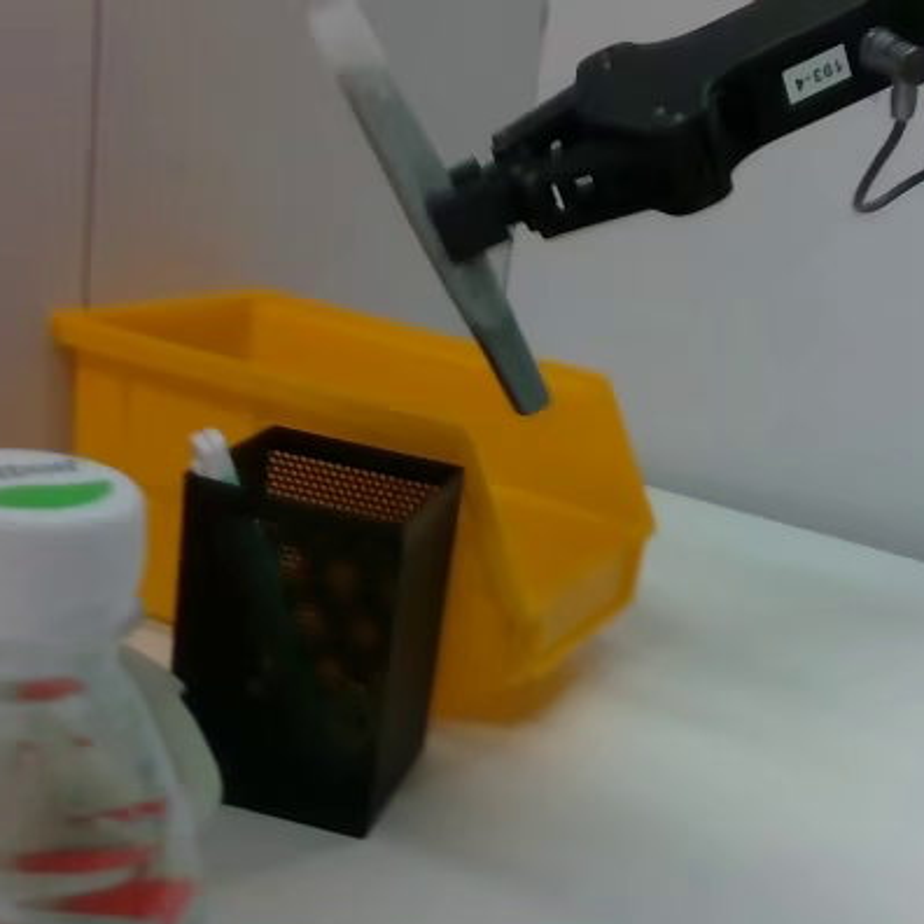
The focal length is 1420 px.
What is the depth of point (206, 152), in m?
0.61
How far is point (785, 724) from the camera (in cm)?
59.7
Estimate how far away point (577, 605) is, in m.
0.56
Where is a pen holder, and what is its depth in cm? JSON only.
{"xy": [313, 561], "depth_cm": 43.0}
